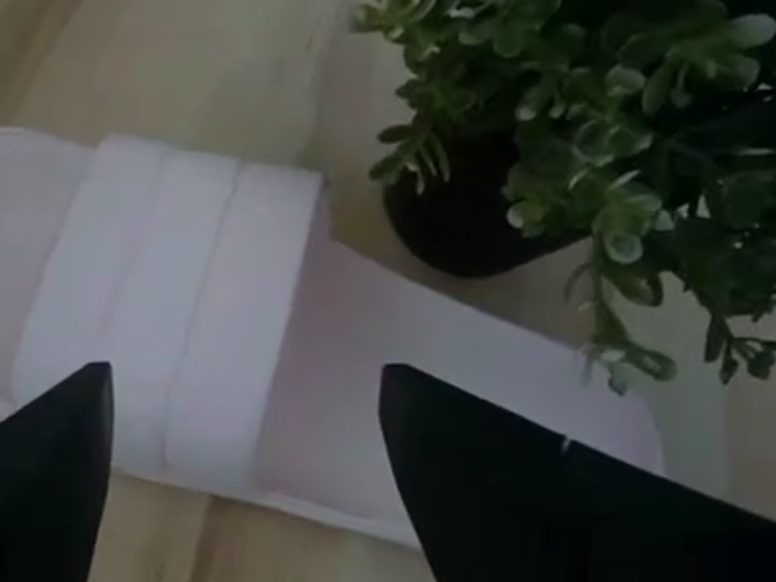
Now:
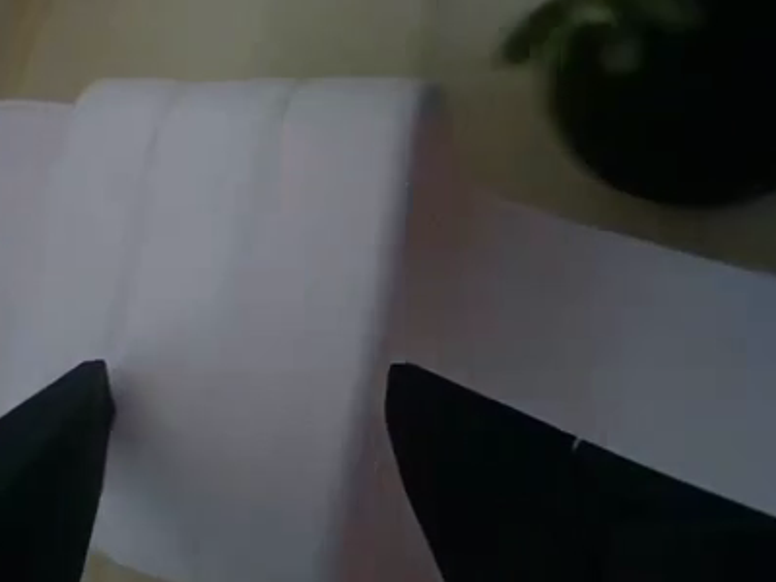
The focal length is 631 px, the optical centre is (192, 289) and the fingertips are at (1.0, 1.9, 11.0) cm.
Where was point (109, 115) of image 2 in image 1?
[119, 163]
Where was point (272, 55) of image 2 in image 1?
[209, 127]
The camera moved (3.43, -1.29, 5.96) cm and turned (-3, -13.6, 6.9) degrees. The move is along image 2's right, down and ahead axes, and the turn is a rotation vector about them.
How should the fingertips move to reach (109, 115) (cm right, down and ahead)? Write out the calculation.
Match in image 1: (119, 163)
Lens distortion: small
Without the rotation = (119, 163) rotated by (3, 13.6, -6.9) degrees = (252, 129)
Disparity in x = 252 − 109 = 143 px
Pixels from centre = 252 − 192 = 60 px
Depth = (focal length × move right − pixels from centre × move ahead) ÷ disparity = (631 × 3.43 − 60 × 5.96) ÷ 143 = (2164.33 − 357.6) ÷ 143 = 1806.73 ÷ 143 = 12.6 cm
Right of the camera = (x − centre x) × depth ÷ focal length = (109 − 192) × 12.6 ÷ 631 = -1.7 cm
Down from the camera = (y − centre y) × depth ÷ focal length = (115 − 289) × 12.6 ÷ 631 = -3.5 cm
From the fingertips = (right, down, depth) − fingertips = (-1.7, -3.5, 12.6) − (1.0, 1.9, 11.0) = (-2.7, -5.4, 1.6) cm
Would closing now pinch that exact spot? no
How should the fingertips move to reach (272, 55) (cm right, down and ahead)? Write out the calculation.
Match in image 1: (209, 127)
Lens distortion: small
Without the rotation = (209, 127) rotated by (3, 13.6, -6.9) degrees = (341, 75)
Disparity in x = 341 − 272 = 69 px
Pixels from centre = 341 − 192 = 149 px
Depth = (focal length × move right − pixels from centre × move ahead) ÷ disparity = (631 × 3.43 − 149 × 5.96) ÷ 69 = (2164.33 − 888.04) ÷ 69 = 1276.29 ÷ 69 = 18.5 cm
Right of the camera = (x − centre x) × depth ÷ focal length = (272 − 192) × 18.5 ÷ 631 = 2.3 cm
Down from the camera = (y − centre y) × depth ÷ focal length = (55 − 289) × 18.5 ÷ 631 = -6.9 cm
From the fingertips = (right, down, depth) − fingertips = (2.3, -6.9, 18.5) − (1.0, 1.9, 11.0) = (1.3, -8.8, 7.5) cm
Would closing now pinch that exact spot? no
